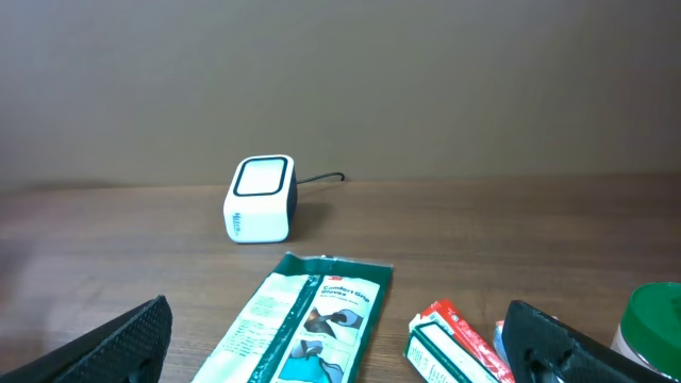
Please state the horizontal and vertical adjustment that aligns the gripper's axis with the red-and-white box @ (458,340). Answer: right: 9.6 cm, down: 15.4 cm
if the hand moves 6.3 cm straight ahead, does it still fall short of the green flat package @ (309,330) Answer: yes
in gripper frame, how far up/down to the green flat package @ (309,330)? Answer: down: 17.0 cm
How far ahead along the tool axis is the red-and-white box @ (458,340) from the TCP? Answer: 13.0 cm
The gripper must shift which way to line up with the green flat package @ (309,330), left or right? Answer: left
